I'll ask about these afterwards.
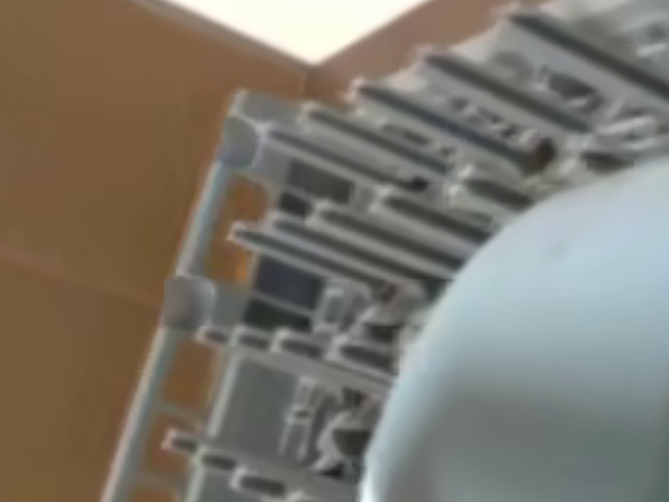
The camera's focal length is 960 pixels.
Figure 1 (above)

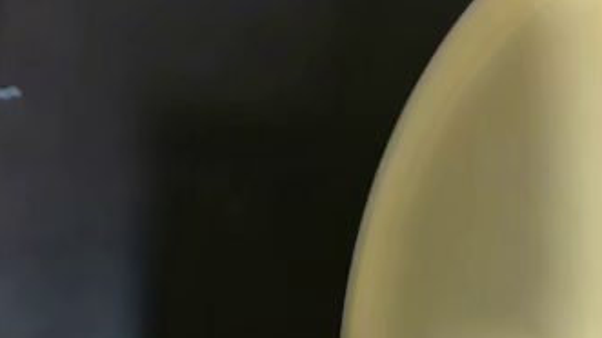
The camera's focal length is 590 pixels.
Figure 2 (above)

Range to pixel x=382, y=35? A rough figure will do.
5 inches.
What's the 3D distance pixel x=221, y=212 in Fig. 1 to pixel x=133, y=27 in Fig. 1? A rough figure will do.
10 inches.
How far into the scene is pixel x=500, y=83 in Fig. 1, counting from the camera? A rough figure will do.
14 inches.
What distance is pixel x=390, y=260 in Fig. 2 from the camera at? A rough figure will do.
4 inches.
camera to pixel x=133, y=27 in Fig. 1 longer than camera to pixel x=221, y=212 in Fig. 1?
Yes.
